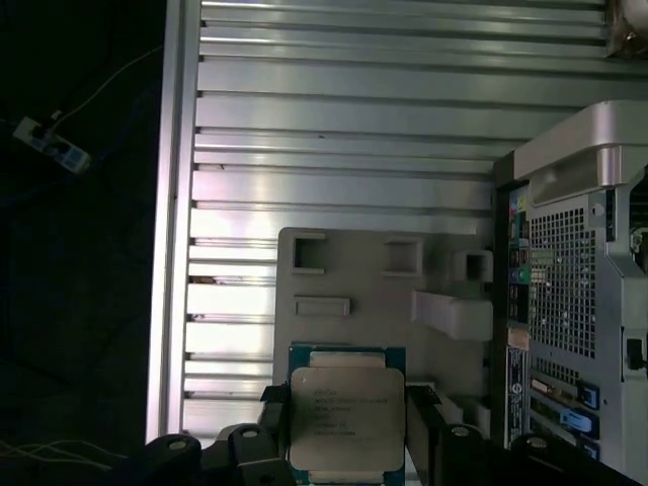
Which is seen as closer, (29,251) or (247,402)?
(247,402)

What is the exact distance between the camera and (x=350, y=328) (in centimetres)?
41.3

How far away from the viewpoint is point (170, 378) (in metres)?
0.412

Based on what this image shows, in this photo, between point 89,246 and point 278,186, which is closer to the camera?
point 278,186

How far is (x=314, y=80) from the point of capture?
433mm

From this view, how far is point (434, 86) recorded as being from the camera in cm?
43.6

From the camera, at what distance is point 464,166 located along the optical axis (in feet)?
1.418

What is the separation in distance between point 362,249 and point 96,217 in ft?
3.608

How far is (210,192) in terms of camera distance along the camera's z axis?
42.3 centimetres

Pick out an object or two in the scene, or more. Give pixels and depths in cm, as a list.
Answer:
- cpu (346, 423): 14.3 cm
- ribbed metal table (344, 122): 43.2 cm
- grey moulded tray (375, 294): 41.6 cm

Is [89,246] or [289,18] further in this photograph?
[89,246]

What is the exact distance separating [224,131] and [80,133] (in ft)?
3.513

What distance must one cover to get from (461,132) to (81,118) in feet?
4.113

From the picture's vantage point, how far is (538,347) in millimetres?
352

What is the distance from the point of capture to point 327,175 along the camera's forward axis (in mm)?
428

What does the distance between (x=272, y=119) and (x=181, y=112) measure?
0.328 feet

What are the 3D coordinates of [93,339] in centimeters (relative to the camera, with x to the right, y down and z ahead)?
(-70.2, 28.0, 121.0)

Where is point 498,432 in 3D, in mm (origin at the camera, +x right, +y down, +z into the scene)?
(179, 189, 406)
